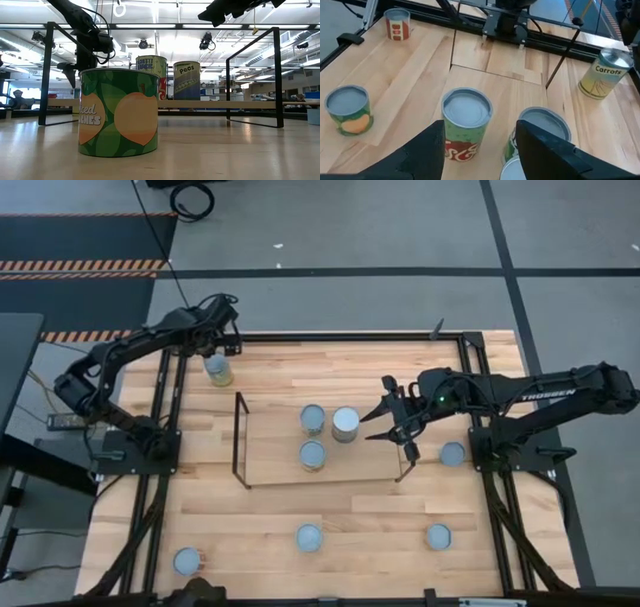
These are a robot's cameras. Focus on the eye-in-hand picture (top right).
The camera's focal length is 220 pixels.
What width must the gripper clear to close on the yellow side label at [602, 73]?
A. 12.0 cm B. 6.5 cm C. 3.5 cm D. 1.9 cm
B
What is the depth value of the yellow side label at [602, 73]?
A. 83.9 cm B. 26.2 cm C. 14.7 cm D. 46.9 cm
D
